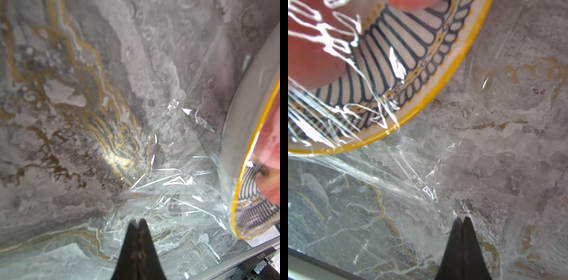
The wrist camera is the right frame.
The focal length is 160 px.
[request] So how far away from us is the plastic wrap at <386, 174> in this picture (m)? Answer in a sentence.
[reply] The plastic wrap at <386, 174> appears at a camera distance of 0.130 m.
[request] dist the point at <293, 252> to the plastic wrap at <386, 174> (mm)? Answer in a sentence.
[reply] Going straight from the point at <293, 252> to the plastic wrap at <386, 174> covers 129 mm.
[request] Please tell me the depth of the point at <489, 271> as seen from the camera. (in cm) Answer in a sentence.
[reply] The point at <489, 271> sits 12.3 cm from the camera.
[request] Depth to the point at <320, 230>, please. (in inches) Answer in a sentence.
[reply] Relative to the camera, the point at <320, 230> sits at a depth of 6.4 in.
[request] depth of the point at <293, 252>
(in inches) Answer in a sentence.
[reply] The range from the camera to the point at <293, 252> is 7.1 in.
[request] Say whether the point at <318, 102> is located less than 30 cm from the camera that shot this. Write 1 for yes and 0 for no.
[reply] 1
